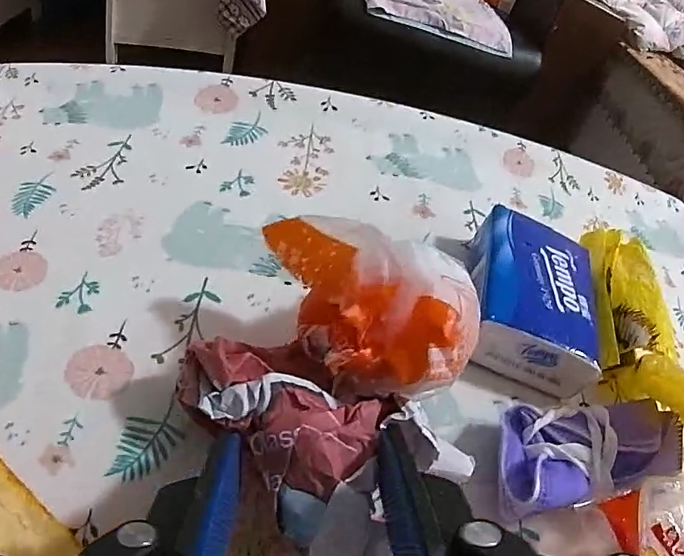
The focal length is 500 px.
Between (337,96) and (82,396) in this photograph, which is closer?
(82,396)

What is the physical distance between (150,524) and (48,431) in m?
0.075

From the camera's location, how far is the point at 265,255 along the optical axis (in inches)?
7.70

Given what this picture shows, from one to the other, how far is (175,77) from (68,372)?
0.613ft

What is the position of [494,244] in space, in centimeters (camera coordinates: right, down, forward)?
(6.2, -1.4, 19.6)

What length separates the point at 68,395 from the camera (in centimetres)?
13.5

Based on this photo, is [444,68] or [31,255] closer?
[31,255]

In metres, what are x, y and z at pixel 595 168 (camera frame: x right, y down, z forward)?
(0.180, -0.079, 0.313)

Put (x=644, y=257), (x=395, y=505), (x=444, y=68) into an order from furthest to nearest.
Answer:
1. (x=444, y=68)
2. (x=644, y=257)
3. (x=395, y=505)

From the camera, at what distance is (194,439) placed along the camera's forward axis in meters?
0.138

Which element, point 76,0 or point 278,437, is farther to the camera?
point 76,0

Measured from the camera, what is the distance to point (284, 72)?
1173 millimetres

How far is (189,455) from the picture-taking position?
13.4 centimetres

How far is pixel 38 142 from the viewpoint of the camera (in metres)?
0.208

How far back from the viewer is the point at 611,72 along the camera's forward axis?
1.079 metres

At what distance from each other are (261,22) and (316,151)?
3.301ft

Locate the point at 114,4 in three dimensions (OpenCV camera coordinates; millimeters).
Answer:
(-596, -755, 1091)

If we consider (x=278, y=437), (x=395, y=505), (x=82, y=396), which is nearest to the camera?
(x=395, y=505)

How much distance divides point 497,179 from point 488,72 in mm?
954

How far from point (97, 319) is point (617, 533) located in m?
0.182

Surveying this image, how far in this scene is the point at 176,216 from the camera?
0.198 m

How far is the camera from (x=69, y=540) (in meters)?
0.102
